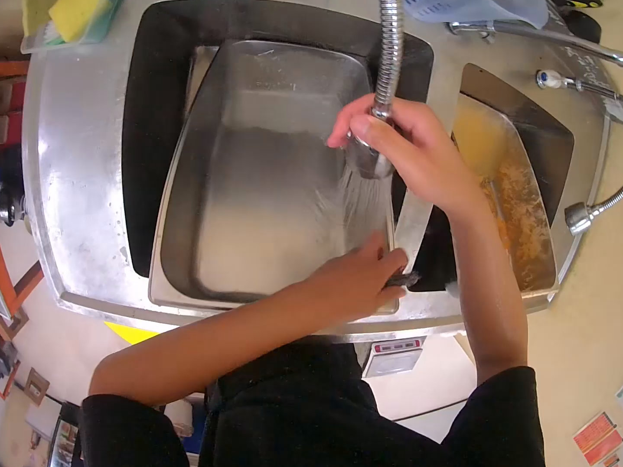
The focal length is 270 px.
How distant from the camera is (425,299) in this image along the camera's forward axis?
53.1cm

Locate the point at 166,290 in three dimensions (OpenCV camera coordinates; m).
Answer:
(-0.177, 0.069, 0.285)

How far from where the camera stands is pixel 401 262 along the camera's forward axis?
32.6cm

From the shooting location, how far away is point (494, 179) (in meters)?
0.67

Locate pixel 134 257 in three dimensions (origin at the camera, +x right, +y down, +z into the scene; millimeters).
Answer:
(-308, 44, 389)

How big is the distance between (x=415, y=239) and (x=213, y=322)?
14.14 inches

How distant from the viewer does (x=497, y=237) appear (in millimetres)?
215

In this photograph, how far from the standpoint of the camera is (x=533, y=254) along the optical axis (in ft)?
1.74

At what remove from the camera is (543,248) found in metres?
0.50

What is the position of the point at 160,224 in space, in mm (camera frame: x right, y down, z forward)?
(-195, -10, 305)

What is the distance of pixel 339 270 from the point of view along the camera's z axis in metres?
0.31

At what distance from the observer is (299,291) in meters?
0.29

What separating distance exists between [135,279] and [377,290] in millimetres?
409

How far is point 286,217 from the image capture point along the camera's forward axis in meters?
0.50
